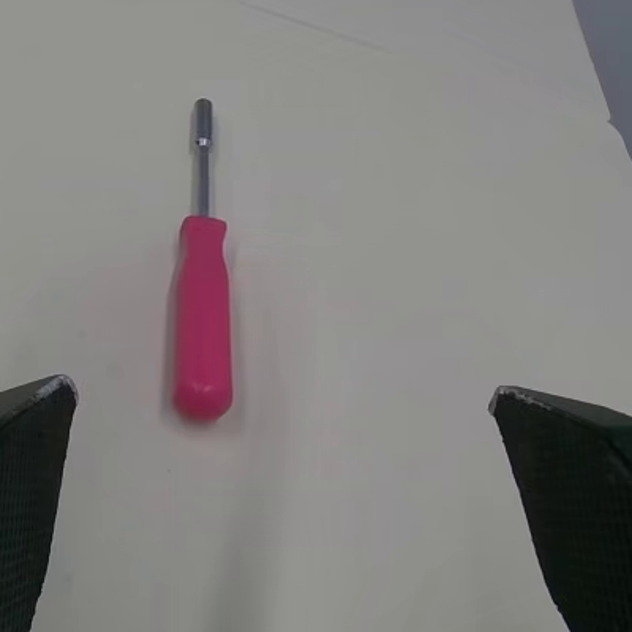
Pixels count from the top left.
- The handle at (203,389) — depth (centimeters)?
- approximately 19.9cm
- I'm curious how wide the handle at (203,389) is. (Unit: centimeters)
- approximately 1.9cm
